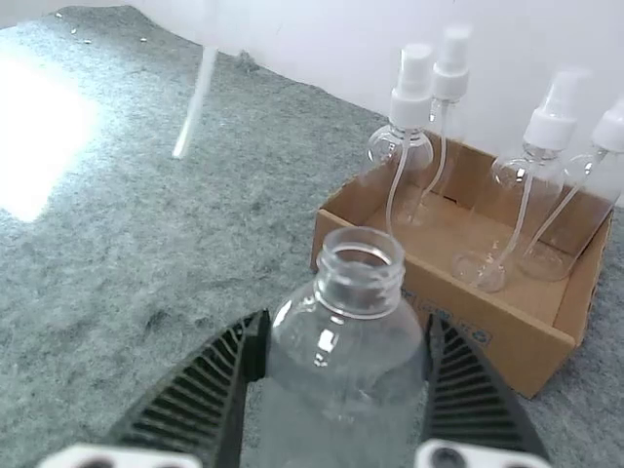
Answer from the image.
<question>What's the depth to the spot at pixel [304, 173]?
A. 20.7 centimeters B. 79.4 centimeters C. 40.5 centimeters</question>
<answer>C</answer>
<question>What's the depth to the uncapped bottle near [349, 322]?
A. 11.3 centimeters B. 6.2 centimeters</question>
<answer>A</answer>
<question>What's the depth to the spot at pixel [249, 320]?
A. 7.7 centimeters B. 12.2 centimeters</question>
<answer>B</answer>
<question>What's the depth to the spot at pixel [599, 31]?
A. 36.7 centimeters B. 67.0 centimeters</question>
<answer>A</answer>
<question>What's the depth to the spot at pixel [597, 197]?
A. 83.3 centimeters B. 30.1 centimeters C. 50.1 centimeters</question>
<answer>B</answer>
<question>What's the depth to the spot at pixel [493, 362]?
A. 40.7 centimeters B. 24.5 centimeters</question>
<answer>B</answer>
